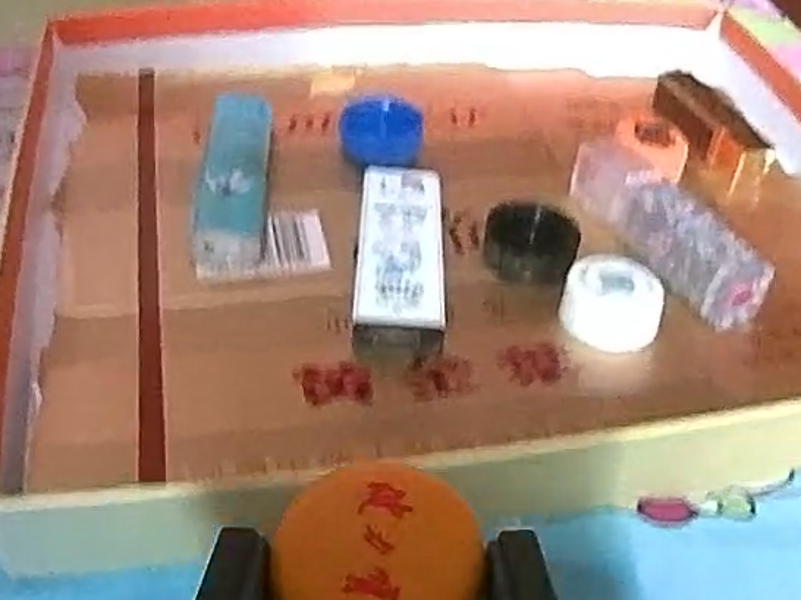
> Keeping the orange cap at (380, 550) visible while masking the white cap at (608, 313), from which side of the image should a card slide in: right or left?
right
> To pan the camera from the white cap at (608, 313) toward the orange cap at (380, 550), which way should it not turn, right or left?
right
